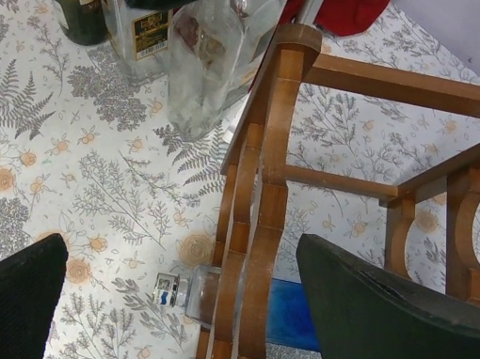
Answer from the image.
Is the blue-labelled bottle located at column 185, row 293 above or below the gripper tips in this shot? below
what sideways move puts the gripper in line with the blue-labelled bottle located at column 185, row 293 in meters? 0.001 right
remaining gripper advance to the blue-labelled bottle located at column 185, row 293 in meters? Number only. 0.098
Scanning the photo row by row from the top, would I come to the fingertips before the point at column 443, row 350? yes
